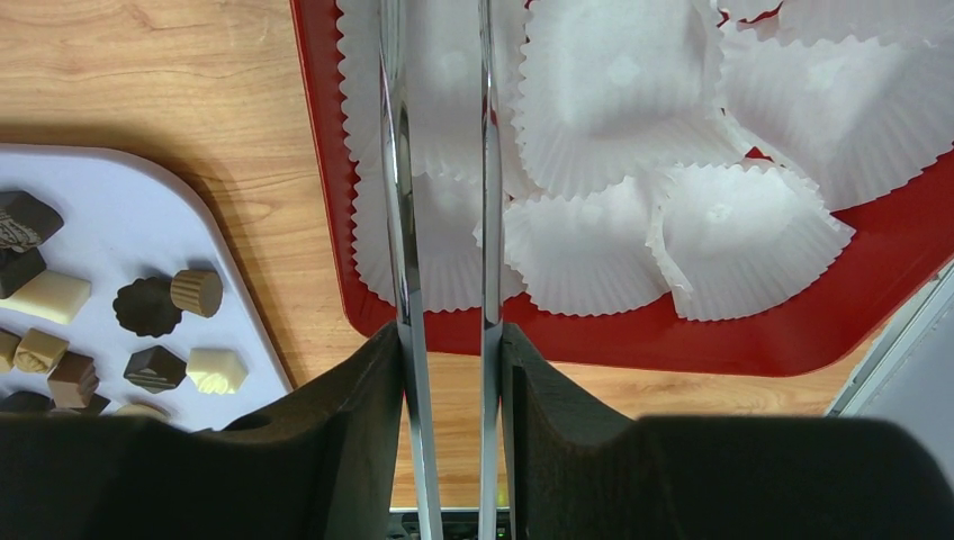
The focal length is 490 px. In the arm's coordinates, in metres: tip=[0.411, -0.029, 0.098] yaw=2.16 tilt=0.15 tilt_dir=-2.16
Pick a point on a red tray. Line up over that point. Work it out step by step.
Red tray: at (786, 342)
Where the gripper would land: (468, 200)
Offset right in the image ≈ 0.128 m
Offset up in the image ≈ -0.034 m
Image right, in the arm's axes = (cos(yaw), sin(yaw)) = (cos(2.16), sin(2.16)) = (-0.556, 0.831)
Image up, in the arm's axes = (-sin(yaw), cos(yaw)) = (-0.831, -0.556)
Move = offset right × image right + offset up × image up = 0.128 × (-0.556, 0.831) + (-0.034) × (-0.831, -0.556) = (-0.043, 0.125) m
Target = tip + move = (0.411, -0.029) + (-0.043, 0.125) = (0.368, 0.096) m
Distance to move = √((-0.043)² + 0.125²) = 0.132 m
Lined up already (within 0.02 m)? 0.132 ≥ 0.02, so no
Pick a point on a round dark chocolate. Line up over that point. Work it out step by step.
Round dark chocolate: at (147, 312)
Where the gripper would land: (468, 200)
Offset right in the image ≈ -0.155 m
Offset up in the image ≈ -0.058 m
Image right, in the arm's axes = (cos(yaw), sin(yaw)) = (cos(2.16), sin(2.16)) = (-0.556, 0.831)
Image up, in the arm's axes = (-sin(yaw), cos(yaw)) = (-0.831, -0.556)
Move = offset right × image right + offset up × image up = -0.155 × (-0.556, 0.831) + (-0.058) × (-0.831, -0.556) = (0.134, -0.097) m
Target = tip + move = (0.411, -0.029) + (0.134, -0.097) = (0.545, -0.126) m
Distance to move = √(0.134² + (-0.097)²) = 0.165 m
Lined up already (within 0.02 m)? 0.165 ≥ 0.02, so no
